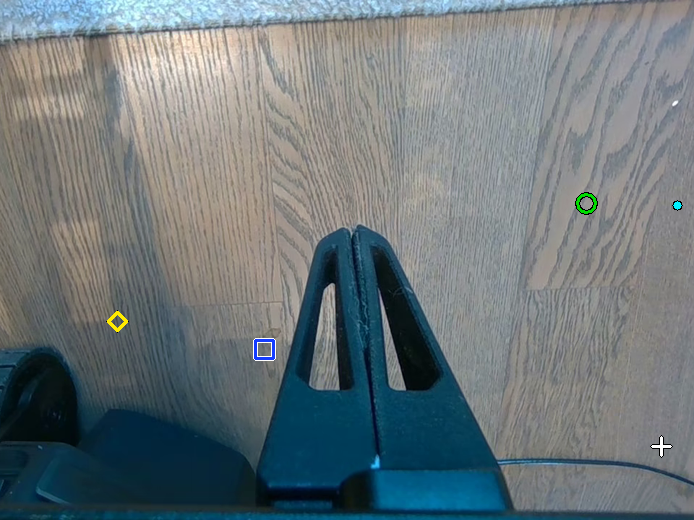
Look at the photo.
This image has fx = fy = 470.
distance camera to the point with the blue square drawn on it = 511 mm.
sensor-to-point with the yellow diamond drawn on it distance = 492 mm.
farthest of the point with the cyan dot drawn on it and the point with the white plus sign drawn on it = The point with the white plus sign drawn on it.
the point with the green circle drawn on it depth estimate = 464 mm.
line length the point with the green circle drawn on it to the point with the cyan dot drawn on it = 92 mm.
